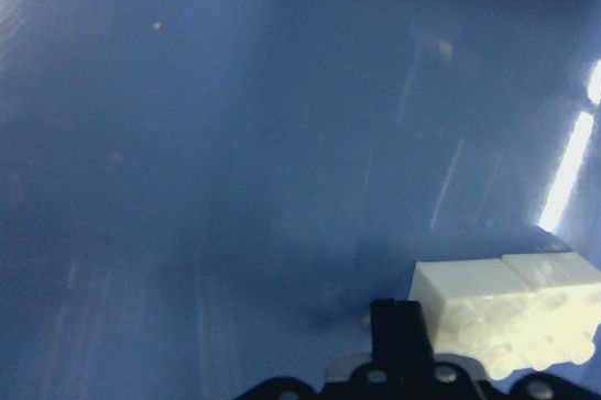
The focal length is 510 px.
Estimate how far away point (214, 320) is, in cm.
14.4
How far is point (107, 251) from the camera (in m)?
0.126
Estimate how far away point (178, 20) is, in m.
0.112
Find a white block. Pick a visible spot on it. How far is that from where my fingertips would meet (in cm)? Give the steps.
Where the fingertips would meet: pixel (394, 333), depth ≈ 16.0 cm
White block: pixel (514, 312), depth ≈ 15.2 cm
Forward = object depth - fingertip depth = 15.2 - 16.0 = -0.8 cm
Right of the fingertips ≈ 3.5 cm
Down from the fingertips ≈ -0.9 cm
Distance = √(forward² + right² + down²) = √((-0.8)² + 3.5² + (-0.9)²) = 3.7 cm
